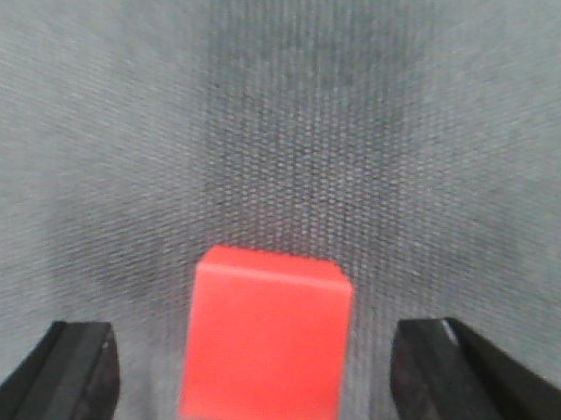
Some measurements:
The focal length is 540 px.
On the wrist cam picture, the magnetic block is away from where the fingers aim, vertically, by 2 mm up.
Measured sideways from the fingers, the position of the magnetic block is 4 mm to the right.
